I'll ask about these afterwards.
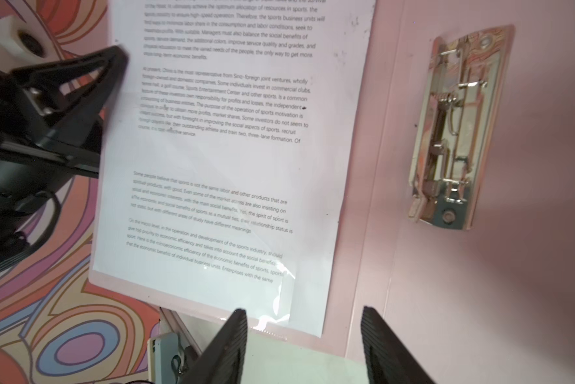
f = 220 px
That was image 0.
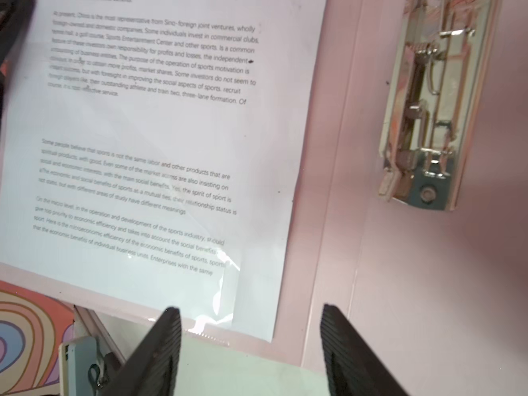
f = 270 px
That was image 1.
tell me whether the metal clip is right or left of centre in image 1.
right

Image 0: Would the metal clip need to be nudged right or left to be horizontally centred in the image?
left

